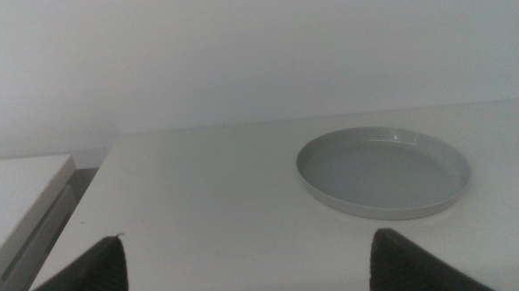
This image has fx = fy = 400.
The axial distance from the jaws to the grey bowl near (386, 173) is 13.5 in.
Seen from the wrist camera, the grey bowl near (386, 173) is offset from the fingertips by 7.0 in right.
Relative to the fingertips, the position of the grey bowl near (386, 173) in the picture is higher.
